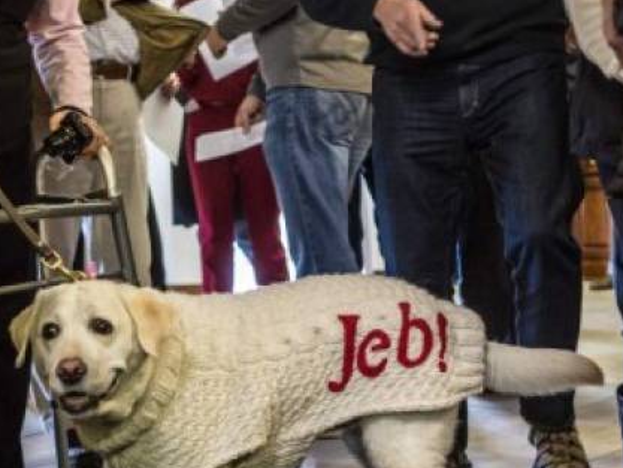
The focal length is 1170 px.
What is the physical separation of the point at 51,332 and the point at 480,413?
6.49ft

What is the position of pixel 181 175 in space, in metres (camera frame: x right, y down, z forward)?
(-0.57, -0.26, 5.18)

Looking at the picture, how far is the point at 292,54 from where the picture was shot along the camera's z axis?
331cm

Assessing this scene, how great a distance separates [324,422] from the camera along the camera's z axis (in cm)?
202

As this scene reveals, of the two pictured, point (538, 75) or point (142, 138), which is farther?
point (142, 138)

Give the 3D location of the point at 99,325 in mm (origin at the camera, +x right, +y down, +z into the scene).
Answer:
(-339, 146, 1872)

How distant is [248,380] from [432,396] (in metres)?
0.33

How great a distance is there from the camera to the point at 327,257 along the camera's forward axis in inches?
127

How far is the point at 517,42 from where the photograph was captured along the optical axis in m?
2.42

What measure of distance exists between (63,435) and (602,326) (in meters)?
3.34

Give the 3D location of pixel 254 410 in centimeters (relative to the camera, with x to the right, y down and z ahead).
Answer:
(-9, 29, 193)

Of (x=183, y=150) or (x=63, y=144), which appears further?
(x=183, y=150)

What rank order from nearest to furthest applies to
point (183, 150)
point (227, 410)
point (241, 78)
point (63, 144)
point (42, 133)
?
1. point (227, 410)
2. point (63, 144)
3. point (42, 133)
4. point (241, 78)
5. point (183, 150)

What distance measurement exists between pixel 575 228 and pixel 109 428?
5.11 m

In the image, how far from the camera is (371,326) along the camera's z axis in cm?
203

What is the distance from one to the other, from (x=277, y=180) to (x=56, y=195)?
864 mm

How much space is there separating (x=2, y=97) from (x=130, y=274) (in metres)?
0.45

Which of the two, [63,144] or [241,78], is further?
[241,78]

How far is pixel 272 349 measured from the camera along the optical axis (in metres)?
1.98

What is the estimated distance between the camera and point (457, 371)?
2056mm

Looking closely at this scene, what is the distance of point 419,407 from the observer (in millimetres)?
2010

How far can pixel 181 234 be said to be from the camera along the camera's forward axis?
25.4ft

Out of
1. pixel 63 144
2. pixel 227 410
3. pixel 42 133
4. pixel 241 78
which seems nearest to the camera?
pixel 227 410
